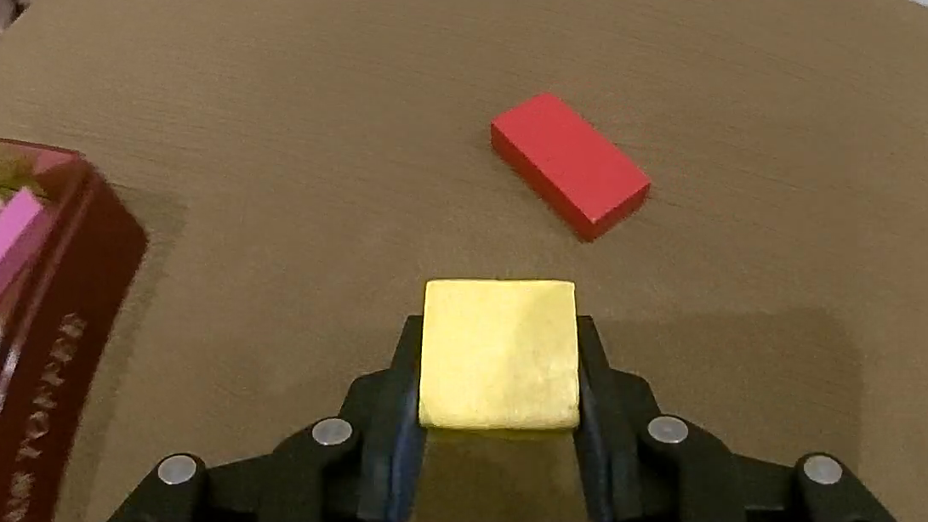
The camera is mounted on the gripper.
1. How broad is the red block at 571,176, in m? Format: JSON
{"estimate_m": 0.03}
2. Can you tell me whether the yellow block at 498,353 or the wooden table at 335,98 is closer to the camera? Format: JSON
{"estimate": "yellow block"}
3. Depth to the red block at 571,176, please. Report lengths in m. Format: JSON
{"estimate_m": 0.19}
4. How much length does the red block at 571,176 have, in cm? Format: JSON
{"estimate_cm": 6}
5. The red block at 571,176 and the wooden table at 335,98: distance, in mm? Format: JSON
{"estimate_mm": 123}
